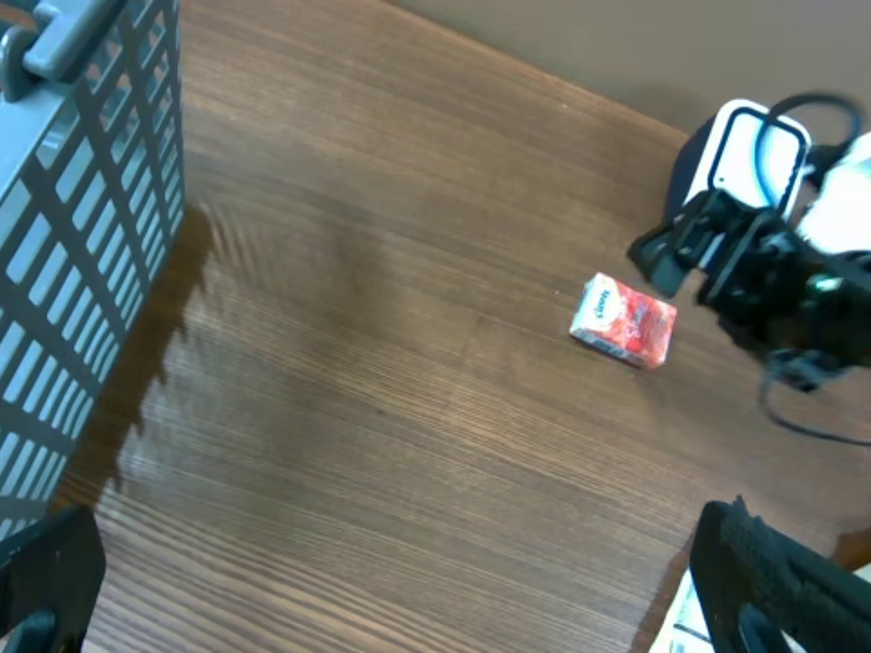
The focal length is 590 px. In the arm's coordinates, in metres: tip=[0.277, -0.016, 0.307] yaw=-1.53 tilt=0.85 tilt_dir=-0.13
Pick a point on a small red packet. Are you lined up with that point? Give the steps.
Small red packet: pixel (623, 323)
Spot straight below the gripper: (306, 556)
Offset right in the image: about 0.236 m
Offset up in the image: about 0.174 m
Image right, in the arm's axes = (cos(yaw), sin(yaw)) = (cos(-1.53), sin(-1.53)) = (0.041, -0.999)
Image up, in the arm's axes = (-sin(yaw), cos(yaw)) = (0.999, 0.041)
Move = offset right * image right + offset up * image up = 0.236 * (0.041, -0.999) + 0.174 * (0.999, 0.041) = (0.184, -0.229) m
Goal = tip + move = (0.277, -0.016) + (0.184, -0.229) = (0.461, -0.245) m
Distance to move = sqrt(0.184^2 + (-0.229)^2) = 0.294 m
Lined up (within 0.02 m)? 0.294 >= 0.02, so no
